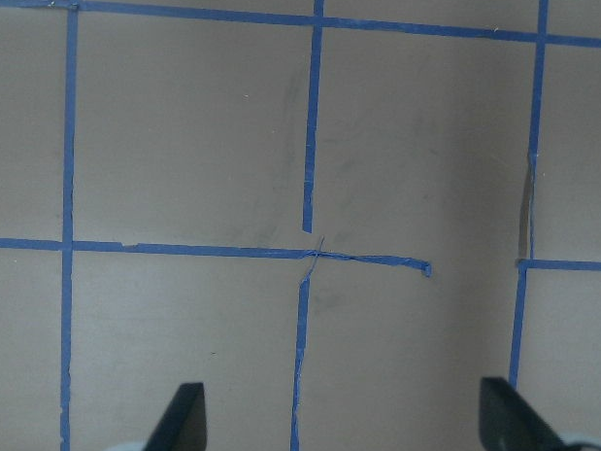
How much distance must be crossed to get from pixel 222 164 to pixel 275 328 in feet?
0.599

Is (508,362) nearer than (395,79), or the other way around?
(395,79)

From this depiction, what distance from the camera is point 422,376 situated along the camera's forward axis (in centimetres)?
50.0

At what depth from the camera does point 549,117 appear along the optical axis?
0.481 meters

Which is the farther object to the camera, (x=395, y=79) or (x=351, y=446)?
(x=351, y=446)

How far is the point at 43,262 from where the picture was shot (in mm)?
471

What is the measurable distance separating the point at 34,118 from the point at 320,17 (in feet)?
1.009

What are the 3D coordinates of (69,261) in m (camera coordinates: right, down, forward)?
(-0.241, 0.038, 0.473)

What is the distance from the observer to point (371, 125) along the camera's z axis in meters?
0.474

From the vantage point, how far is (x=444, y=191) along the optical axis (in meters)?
0.483

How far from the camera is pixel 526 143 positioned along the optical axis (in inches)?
18.99

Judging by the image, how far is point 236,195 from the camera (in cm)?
47.4

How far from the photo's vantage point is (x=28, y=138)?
1.505 feet

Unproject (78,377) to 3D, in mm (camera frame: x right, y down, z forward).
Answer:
(-238, 162, 484)

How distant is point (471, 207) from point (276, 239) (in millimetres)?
213

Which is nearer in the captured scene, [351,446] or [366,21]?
[366,21]

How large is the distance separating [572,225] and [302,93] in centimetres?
32.8

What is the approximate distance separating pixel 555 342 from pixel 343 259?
0.260 metres

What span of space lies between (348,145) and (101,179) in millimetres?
257

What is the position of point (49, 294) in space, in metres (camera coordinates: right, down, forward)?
(-0.263, 0.073, 0.475)

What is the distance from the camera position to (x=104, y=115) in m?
0.461
